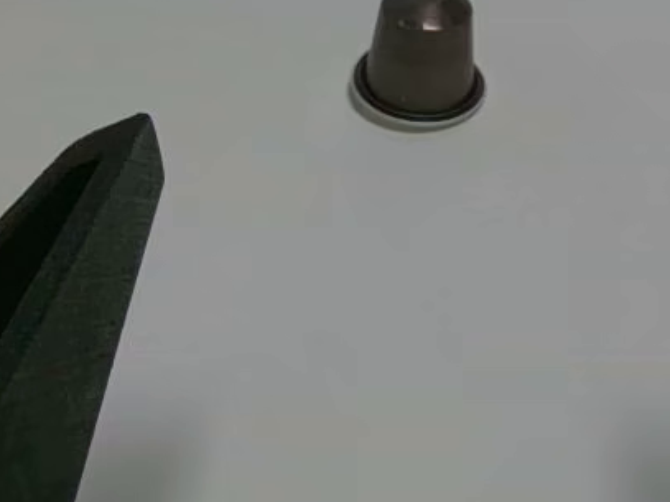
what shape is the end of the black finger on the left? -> tapered to a point
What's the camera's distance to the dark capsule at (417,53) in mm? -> about 268 mm
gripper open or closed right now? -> can't tell, only one finger visible
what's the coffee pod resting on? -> a plain whitish surface
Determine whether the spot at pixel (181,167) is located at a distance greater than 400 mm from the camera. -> no
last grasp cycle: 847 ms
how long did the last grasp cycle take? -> The last grasp cycle took 847 ms.
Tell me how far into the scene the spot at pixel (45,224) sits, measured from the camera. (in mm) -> about 102 mm
